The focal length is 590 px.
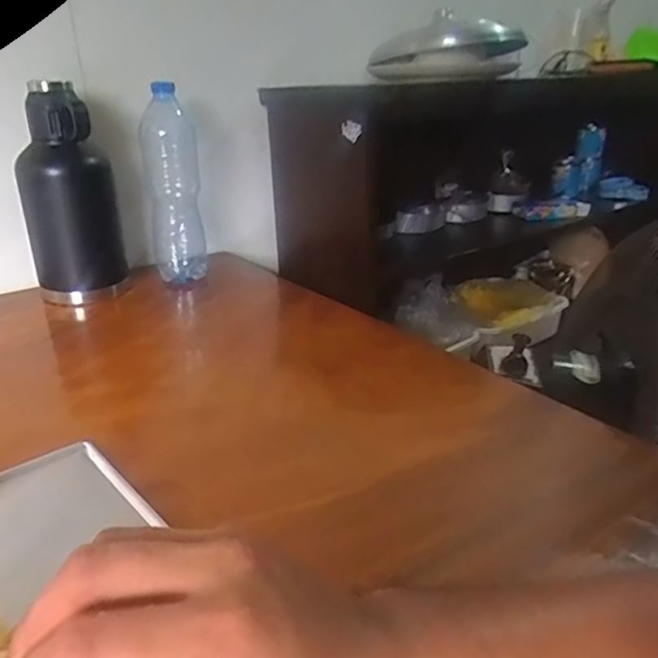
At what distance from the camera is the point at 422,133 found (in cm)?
118.2

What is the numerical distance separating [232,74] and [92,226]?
1.233 feet

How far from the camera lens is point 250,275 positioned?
1.015m

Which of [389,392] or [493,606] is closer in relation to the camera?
[493,606]

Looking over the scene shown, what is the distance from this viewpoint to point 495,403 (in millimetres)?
557

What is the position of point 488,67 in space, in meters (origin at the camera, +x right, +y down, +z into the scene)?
(0.265, -0.434, 0.977)

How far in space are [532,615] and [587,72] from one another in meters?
1.352

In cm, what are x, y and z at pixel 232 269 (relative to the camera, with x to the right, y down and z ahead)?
(-16.4, -10.0, 99.8)

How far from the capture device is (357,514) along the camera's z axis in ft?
1.393

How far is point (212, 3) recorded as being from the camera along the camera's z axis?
3.057ft

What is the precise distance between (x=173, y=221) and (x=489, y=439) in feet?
1.930

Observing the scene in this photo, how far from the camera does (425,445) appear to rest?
1.631ft

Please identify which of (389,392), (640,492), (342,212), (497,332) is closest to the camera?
(640,492)

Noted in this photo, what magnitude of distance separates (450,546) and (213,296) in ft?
2.136

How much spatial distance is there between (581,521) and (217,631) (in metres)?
0.315

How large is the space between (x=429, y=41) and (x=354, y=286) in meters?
0.452

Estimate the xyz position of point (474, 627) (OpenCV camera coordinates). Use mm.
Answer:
(61, 126, 247)

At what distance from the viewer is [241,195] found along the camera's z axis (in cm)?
108.1

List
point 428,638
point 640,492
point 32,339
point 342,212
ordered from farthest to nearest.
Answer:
1. point 342,212
2. point 32,339
3. point 640,492
4. point 428,638

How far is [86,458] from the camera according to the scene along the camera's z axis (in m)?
0.478

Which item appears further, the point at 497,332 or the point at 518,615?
the point at 497,332

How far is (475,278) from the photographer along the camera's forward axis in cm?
146.8
